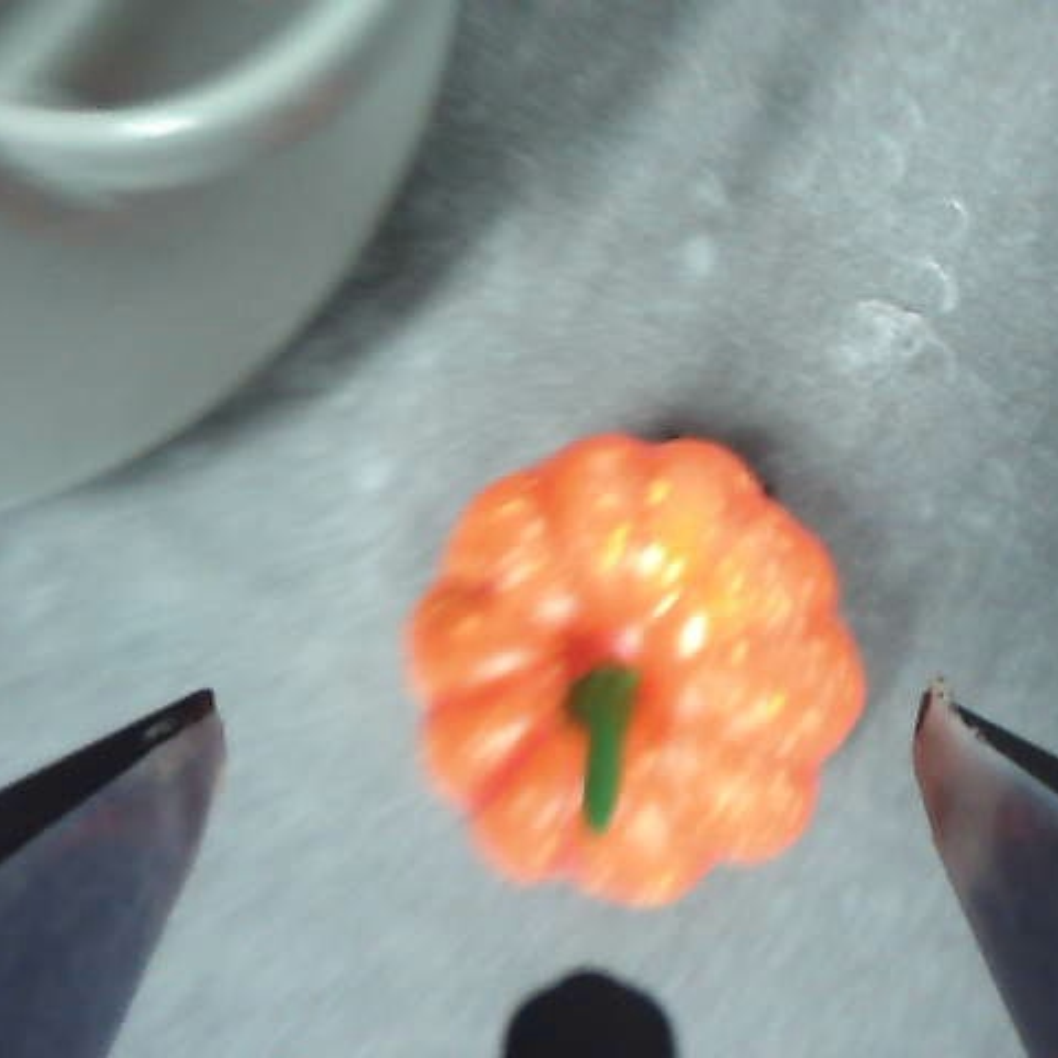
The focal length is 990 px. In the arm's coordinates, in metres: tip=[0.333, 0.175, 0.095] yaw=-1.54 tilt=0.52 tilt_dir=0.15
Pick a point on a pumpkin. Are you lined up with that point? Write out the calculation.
Pumpkin: pixel (638, 664)
Going straight down, the gripper lands at: (582, 709)
Offset right in the picture ≈ 0.008 m
Offset up in the picture ≈ 0.008 m
Picture right, in the arm's axes = (cos(yaw), sin(yaw)) = (cos(-1.54), sin(-1.54)) = (0.031, -1.000)
Picture up, in the arm's axes = (-sin(yaw), cos(yaw)) = (1.000, 0.031)
Move = offset right · picture right + offset up · picture up = 0.008 · (0.031, -1.000) + 0.008 · (1.000, 0.031) = (0.008, -0.008) m
New position = tip + move = (0.333, 0.175) + (0.008, -0.008) = (0.341, 0.167) m
Length of the move = √(0.008² + (-0.008)²) = 0.011 m
Lined up (within 0.02 m)? 0.011 < 0.02, so yes
